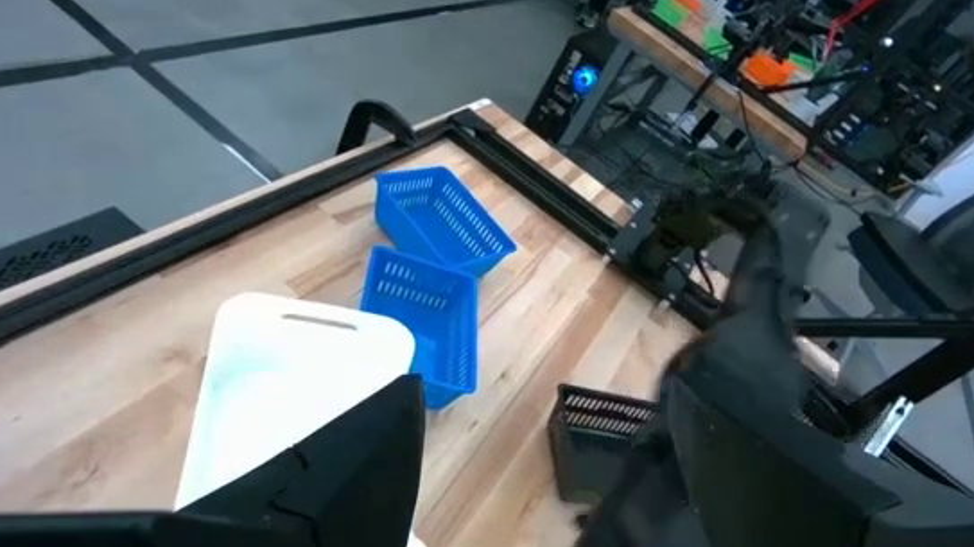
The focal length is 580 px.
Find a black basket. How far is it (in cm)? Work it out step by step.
Location: (598, 420)
Opposite edges: (584, 503), (608, 393)
Size in the image = √((608 − 584)² + (503 − 393)²) = 113 px
Physical size ≈ 11.6 cm
Depth = focal length × physical size / size in the image = 580 × 11.6 / 113 = 59.5 cm
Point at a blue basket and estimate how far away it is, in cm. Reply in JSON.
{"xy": [434, 219], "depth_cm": 73.4}
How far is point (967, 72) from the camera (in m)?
2.566
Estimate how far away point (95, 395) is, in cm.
43.3
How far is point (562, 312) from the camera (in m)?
0.745
